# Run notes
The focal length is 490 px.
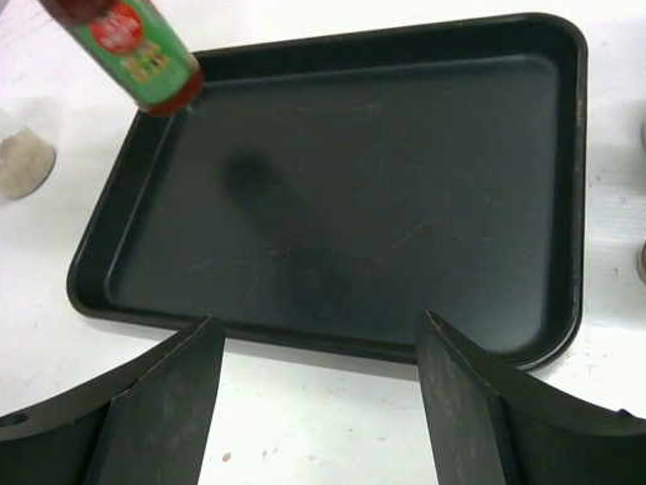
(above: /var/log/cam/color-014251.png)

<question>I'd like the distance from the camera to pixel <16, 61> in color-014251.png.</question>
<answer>It's about 0.589 m away.</answer>
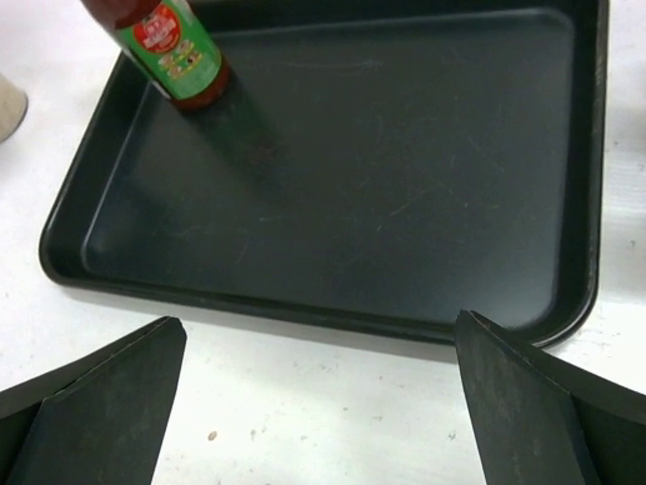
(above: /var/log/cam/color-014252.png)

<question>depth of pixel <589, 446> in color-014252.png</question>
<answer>It's 0.068 m away.</answer>
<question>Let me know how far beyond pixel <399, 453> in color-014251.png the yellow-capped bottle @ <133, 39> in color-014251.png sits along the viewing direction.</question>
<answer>My estimate is 0.052 m.</answer>
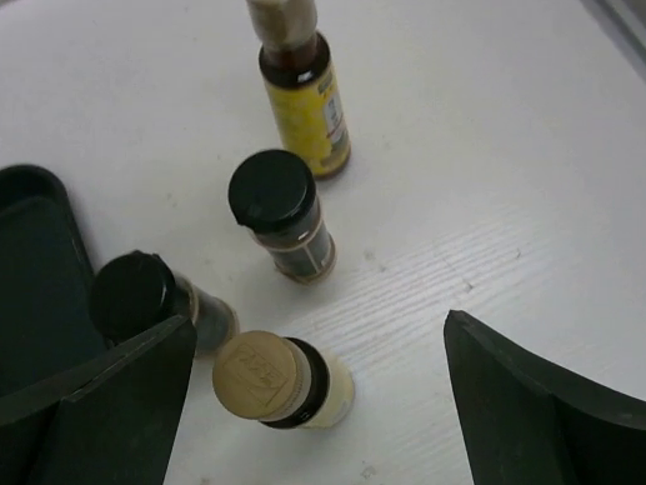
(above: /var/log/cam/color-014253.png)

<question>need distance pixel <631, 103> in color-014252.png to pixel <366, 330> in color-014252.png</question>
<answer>They're about 0.194 m apart.</answer>
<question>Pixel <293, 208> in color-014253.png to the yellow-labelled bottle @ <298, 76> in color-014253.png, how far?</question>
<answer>Somewhere around 0.068 m.</answer>
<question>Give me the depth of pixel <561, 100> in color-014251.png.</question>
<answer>The camera is 0.310 m from pixel <561, 100> in color-014251.png.</answer>
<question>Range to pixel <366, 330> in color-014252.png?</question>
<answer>0.241 m, roughly.</answer>
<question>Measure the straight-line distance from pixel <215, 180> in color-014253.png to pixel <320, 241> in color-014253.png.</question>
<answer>Around 0.116 m, point to point.</answer>
